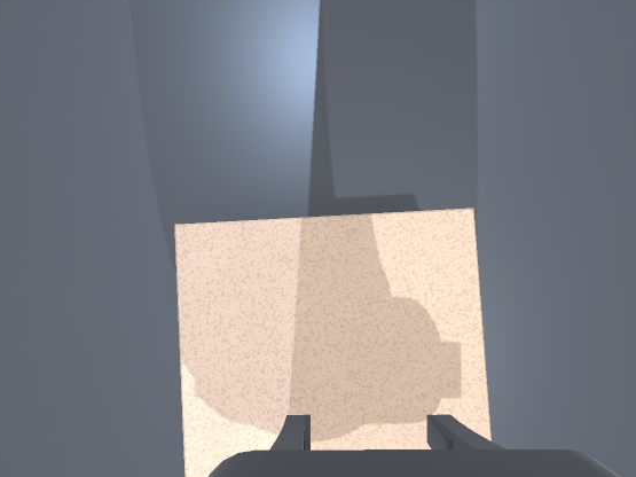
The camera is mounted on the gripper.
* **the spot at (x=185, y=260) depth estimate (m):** 0.18
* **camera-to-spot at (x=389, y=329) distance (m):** 0.18
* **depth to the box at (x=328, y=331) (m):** 0.18
